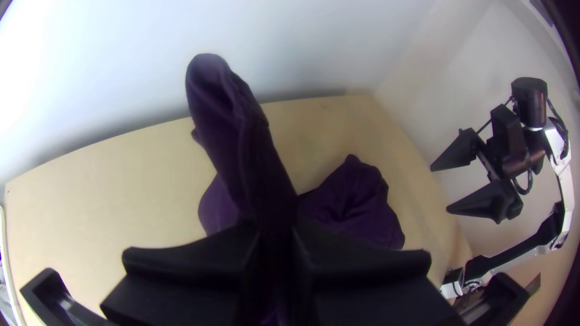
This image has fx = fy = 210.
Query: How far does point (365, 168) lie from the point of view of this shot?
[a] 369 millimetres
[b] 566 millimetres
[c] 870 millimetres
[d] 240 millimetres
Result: [a] 369 millimetres
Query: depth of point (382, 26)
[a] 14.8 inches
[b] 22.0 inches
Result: [b] 22.0 inches
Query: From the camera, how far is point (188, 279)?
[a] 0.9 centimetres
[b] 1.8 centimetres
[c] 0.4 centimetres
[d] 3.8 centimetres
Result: [d] 3.8 centimetres
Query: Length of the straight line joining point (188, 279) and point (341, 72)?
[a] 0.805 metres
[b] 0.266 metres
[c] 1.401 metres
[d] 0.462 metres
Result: [a] 0.805 metres
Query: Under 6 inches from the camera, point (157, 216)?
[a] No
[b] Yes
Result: [a] No
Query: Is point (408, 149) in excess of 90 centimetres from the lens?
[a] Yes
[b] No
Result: [b] No
